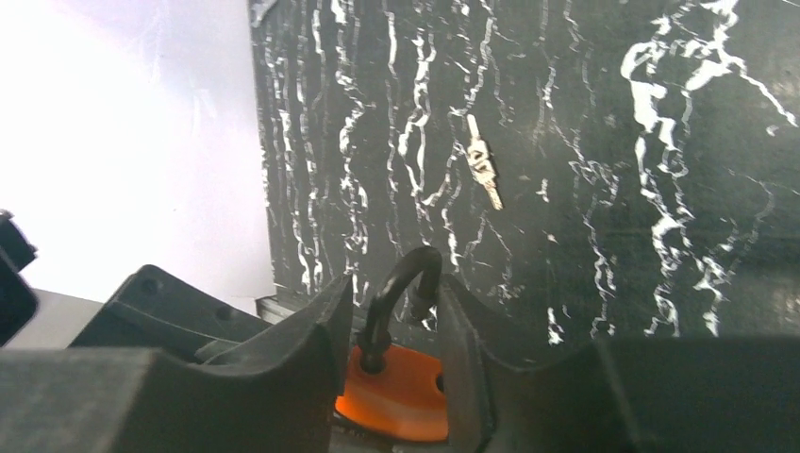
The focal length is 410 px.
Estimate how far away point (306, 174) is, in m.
0.563
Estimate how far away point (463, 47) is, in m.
0.337
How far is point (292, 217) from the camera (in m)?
0.608
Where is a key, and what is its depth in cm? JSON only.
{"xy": [484, 175], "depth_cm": 33.4}
